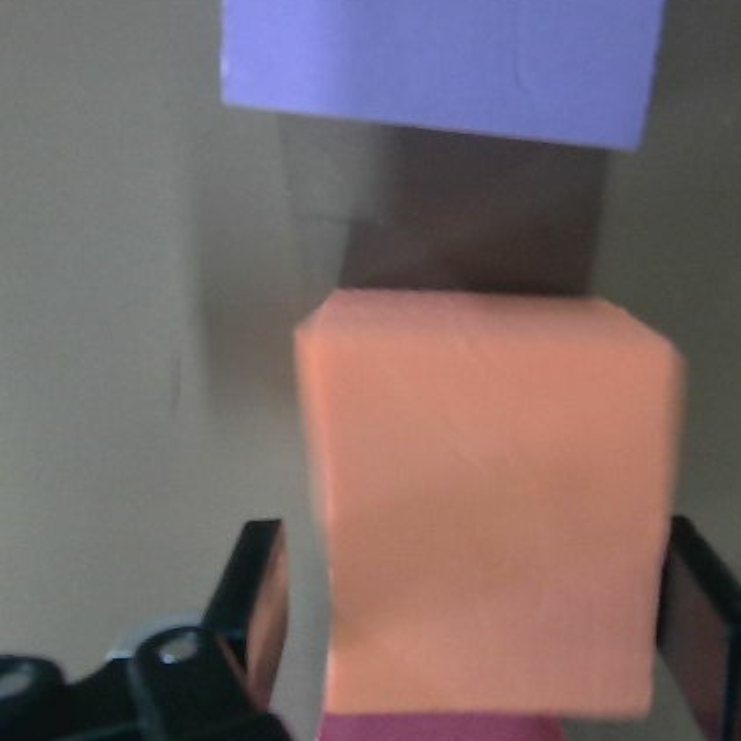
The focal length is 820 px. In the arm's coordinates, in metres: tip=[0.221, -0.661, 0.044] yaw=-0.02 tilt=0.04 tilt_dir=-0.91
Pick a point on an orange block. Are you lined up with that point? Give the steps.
Orange block: pixel (483, 521)
Where the gripper would land: (467, 551)
Offset right in the picture ≈ 0.002 m
Offset up in the picture ≈ 0.016 m
Picture right, in the arm's axes = (cos(yaw), sin(yaw)) = (cos(-0.02), sin(-0.02)) = (1.000, -0.020)
Picture up, in the arm's axes = (-sin(yaw), cos(yaw)) = (0.020, 1.000)
Move = offset right × picture right + offset up × picture up = 0.002 × (1.000, -0.020) + 0.016 × (0.020, 1.000) = (0.002, 0.016) m
Target = tip + move = (0.221, -0.661) + (0.002, 0.016) = (0.223, -0.645) m
Length of the move = √(0.002² + 0.016²) = 0.016 m
Lined up (within 0.02 m)? 0.016 < 0.02, so yes
